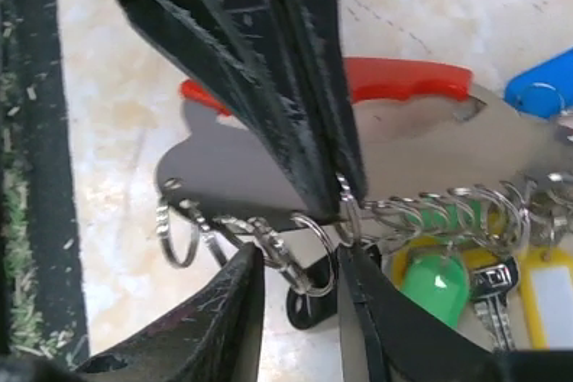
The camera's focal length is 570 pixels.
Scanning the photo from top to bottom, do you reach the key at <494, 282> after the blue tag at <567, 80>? yes
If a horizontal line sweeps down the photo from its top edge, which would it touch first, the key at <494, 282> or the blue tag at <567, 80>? the blue tag
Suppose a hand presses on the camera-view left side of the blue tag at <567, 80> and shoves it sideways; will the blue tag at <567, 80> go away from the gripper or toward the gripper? away from the gripper
